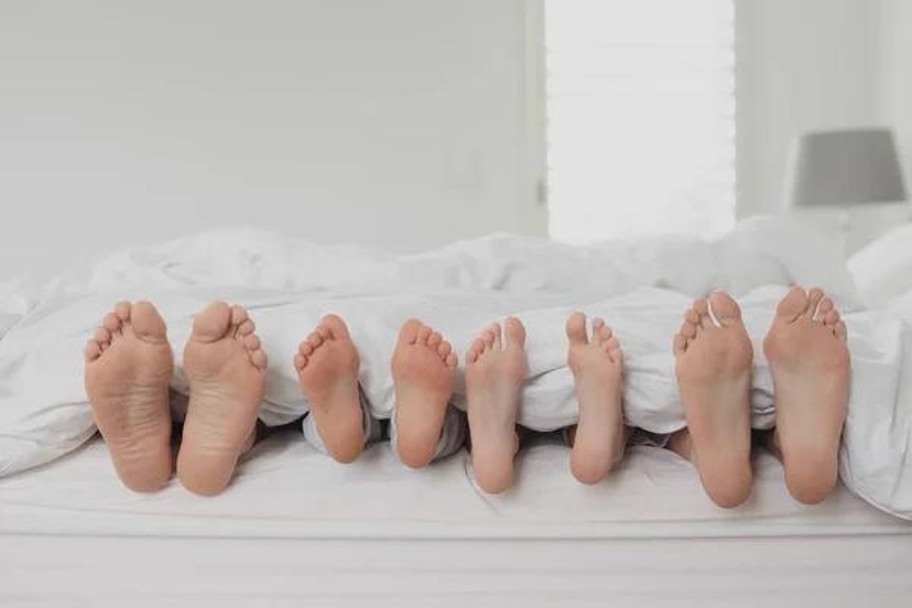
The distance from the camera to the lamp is 3.80 meters.
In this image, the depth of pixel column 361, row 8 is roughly 3.94 meters.
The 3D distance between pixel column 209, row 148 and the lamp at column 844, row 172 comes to 1.65 meters.
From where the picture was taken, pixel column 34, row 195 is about 3.88 meters away.
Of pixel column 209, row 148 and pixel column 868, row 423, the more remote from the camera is pixel column 209, row 148.
